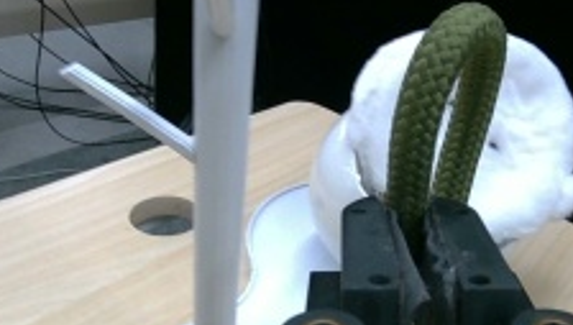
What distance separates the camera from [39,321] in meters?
0.319

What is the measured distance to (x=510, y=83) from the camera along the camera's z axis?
1.053 feet

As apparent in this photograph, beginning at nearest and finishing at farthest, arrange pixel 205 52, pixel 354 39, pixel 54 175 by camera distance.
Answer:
pixel 205 52
pixel 354 39
pixel 54 175

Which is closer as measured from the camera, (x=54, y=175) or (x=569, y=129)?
(x=569, y=129)

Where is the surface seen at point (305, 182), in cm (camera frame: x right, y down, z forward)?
(1.8, 1.8, 47.3)

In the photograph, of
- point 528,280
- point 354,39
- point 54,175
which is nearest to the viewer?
point 528,280

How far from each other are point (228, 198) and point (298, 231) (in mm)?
170

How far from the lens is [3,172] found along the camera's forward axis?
1591 mm

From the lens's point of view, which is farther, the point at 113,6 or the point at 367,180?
the point at 113,6

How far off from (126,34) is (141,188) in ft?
6.512

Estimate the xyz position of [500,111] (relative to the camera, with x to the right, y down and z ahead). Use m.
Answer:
(0.126, -0.031, 0.318)

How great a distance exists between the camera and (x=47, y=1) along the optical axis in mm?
1566

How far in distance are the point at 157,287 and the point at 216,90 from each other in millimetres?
190

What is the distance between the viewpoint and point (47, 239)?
38.1 centimetres

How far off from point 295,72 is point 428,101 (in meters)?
1.251

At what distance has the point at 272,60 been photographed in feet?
4.504

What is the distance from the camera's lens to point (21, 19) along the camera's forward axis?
1562 millimetres

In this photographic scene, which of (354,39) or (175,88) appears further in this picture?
(175,88)

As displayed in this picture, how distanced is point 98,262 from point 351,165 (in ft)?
0.583

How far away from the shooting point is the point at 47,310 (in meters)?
0.325

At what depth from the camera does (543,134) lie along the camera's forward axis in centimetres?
31.7

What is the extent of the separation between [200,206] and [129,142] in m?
1.638

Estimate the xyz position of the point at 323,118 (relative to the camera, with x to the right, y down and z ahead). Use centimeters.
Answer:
(4.0, -4.5, 58.3)
